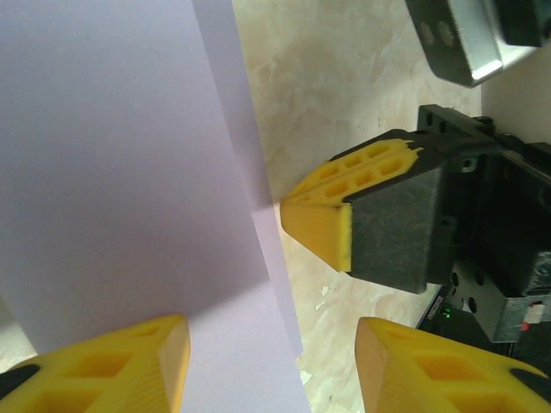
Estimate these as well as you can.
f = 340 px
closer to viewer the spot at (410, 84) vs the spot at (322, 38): the spot at (322, 38)
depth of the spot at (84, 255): 8.2cm
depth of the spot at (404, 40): 27.5cm
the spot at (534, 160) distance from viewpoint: 11.7cm
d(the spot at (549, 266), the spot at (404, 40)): 23.2cm
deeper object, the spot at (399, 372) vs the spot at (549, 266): the spot at (549, 266)
